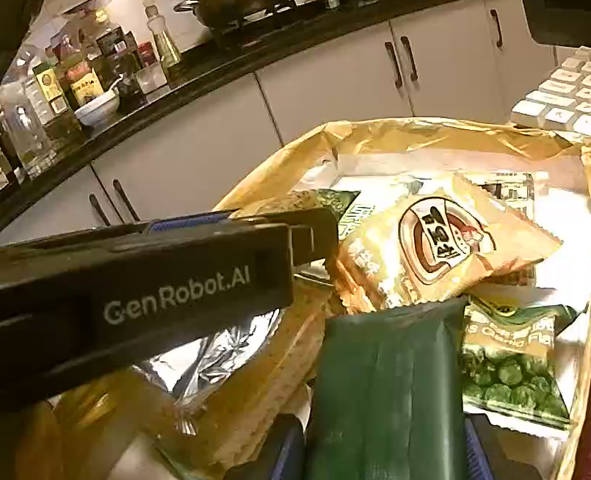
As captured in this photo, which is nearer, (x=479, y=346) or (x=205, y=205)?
(x=479, y=346)

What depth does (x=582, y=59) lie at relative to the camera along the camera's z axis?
0.301 m

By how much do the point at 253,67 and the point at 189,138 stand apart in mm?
202

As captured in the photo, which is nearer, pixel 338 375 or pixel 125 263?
pixel 125 263

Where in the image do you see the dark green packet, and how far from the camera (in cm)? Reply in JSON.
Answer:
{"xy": [389, 445], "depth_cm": 10.4}

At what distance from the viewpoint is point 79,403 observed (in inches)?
7.00

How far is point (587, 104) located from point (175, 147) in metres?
0.790

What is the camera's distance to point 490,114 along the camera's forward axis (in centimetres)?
130.5

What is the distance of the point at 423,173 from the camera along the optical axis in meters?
0.279

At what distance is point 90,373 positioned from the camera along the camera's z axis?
66 mm

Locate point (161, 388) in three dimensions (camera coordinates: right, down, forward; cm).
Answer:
(-5.0, 5.1, 15.2)

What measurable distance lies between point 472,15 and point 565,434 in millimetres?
1351

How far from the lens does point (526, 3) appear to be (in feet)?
1.130

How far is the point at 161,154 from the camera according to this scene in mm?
892

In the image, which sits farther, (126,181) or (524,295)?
(126,181)

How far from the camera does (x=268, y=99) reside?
969mm

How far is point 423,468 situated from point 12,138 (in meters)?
1.009

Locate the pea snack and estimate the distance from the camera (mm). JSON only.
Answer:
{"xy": [514, 372], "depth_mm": 117}

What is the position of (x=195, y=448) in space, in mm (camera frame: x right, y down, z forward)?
(-42, 79, 160)
